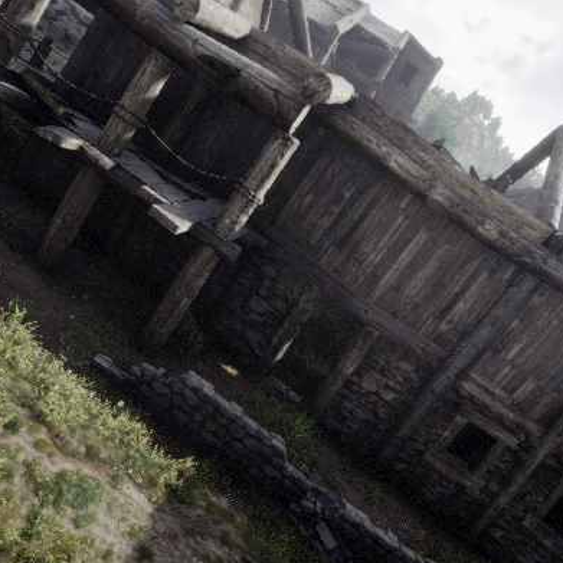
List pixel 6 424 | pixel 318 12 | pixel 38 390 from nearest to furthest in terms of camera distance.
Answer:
pixel 6 424 → pixel 38 390 → pixel 318 12

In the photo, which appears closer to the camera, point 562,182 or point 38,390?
point 38,390

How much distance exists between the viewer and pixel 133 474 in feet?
16.4

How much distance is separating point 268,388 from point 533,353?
5.19 m

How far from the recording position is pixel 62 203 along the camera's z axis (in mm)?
7704

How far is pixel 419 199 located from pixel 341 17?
1628 centimetres

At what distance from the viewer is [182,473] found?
18.8 feet

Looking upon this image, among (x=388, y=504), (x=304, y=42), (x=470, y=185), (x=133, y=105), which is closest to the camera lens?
(x=133, y=105)

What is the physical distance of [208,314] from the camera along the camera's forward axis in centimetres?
931

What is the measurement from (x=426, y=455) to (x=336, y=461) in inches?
80.3

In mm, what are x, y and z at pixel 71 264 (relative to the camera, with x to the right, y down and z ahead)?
(-4022, -290, 8621)

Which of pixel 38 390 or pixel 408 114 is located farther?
pixel 408 114

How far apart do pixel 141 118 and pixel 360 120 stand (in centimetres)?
400

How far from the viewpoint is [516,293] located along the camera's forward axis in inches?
355

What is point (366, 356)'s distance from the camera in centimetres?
953

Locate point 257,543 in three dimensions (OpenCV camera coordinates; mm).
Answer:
(-308, 3266, 5324)

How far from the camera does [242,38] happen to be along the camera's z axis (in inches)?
360

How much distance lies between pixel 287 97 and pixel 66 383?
501 centimetres

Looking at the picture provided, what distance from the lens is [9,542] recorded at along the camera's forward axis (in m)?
3.49

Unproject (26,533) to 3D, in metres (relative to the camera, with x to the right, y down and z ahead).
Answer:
(-2.26, 2.22, 3.65)

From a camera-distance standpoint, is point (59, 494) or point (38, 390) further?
point (38, 390)

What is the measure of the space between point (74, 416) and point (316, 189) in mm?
6177

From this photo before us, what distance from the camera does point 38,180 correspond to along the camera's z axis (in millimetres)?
10006
